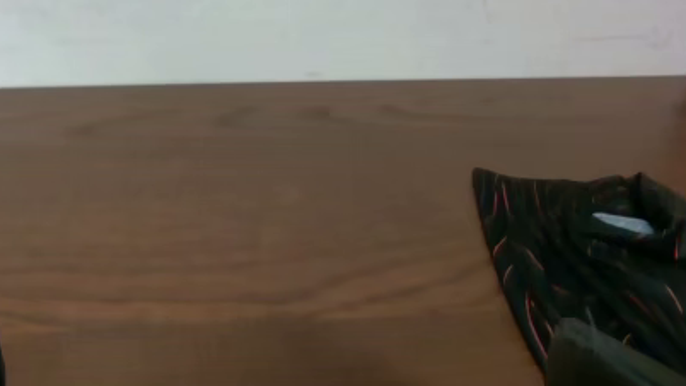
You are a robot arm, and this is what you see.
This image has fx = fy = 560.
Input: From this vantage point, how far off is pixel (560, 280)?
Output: 37.0 centimetres.
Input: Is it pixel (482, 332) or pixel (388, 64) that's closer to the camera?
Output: Pixel (482, 332).
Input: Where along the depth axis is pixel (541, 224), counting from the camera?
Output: 41.2 centimetres.
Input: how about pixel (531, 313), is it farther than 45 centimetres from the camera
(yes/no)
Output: No.
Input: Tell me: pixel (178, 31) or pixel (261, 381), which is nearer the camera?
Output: Pixel (261, 381).
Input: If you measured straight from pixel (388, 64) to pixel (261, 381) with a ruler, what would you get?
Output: 41.7 centimetres.
